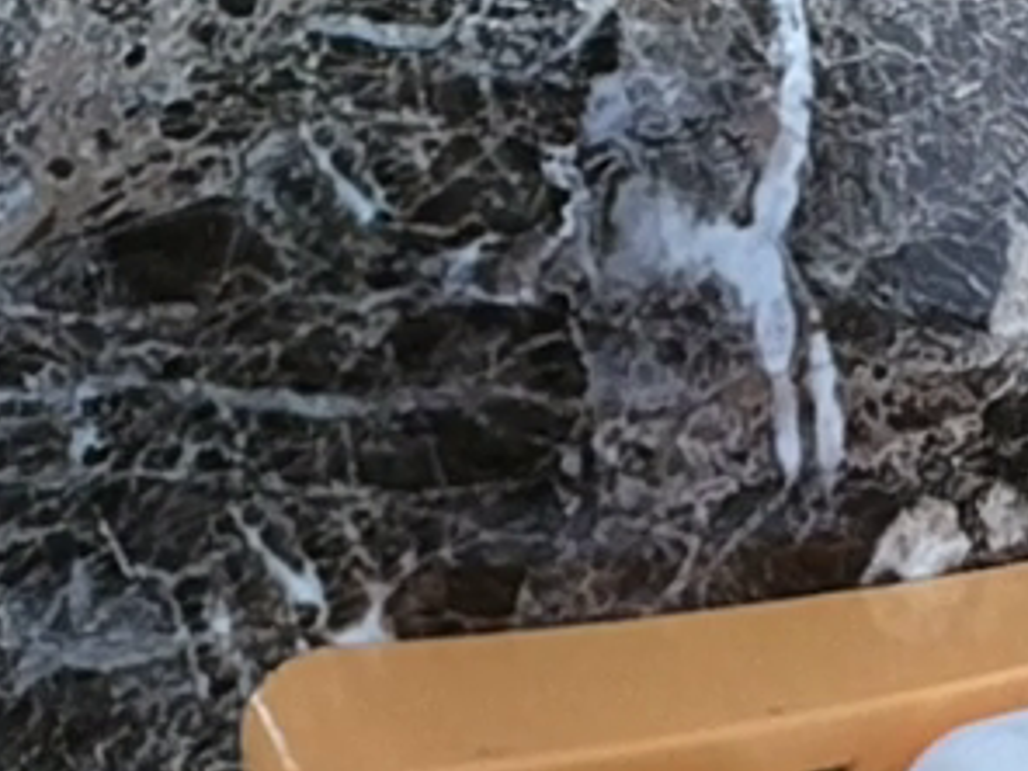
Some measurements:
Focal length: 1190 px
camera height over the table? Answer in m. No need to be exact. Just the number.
0.11
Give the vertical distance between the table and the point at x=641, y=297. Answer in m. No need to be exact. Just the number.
0.00
